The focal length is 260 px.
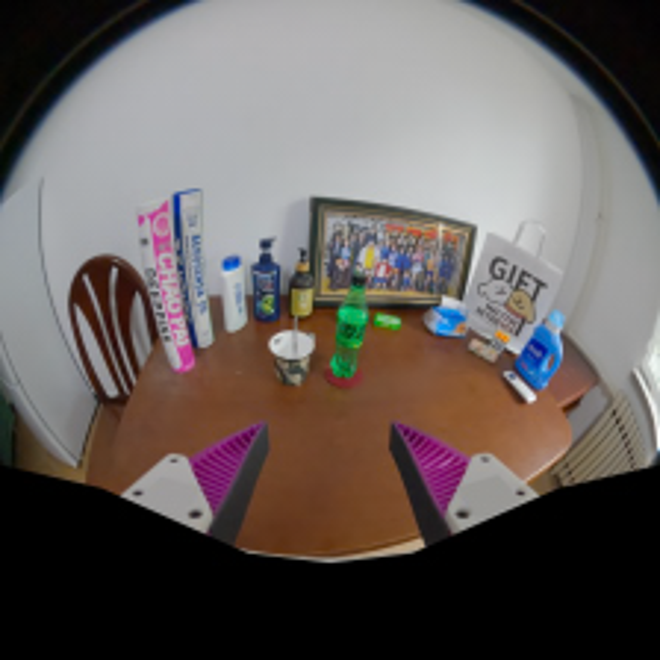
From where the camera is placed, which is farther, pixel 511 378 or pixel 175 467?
pixel 511 378

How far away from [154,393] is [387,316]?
69.7cm

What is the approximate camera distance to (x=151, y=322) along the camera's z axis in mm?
712

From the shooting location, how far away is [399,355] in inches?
27.29

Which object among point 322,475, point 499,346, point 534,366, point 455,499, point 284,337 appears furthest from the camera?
point 499,346

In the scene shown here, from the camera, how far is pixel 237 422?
1.526 feet

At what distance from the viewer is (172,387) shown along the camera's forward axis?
1.654ft

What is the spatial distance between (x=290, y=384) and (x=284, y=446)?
0.515ft

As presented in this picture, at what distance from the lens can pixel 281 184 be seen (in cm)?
68.8

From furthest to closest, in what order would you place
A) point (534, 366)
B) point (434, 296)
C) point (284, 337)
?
point (434, 296) → point (534, 366) → point (284, 337)

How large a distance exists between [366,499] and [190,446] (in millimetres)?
335

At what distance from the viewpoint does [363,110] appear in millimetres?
573

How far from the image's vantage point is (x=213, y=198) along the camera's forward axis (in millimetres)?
668

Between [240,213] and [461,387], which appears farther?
[240,213]

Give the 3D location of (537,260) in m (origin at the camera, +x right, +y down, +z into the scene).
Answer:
(0.661, -0.218, 0.595)

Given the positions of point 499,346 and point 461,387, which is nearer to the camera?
point 461,387

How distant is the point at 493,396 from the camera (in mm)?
583

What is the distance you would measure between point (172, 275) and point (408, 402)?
0.574 meters

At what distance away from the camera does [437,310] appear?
30.24 inches

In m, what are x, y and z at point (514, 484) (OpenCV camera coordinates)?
(0.071, 0.060, 0.065)

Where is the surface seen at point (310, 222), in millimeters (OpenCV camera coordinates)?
(-59, -319, 727)

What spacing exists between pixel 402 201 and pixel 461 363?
56.1 cm

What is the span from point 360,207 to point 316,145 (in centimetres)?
24.3
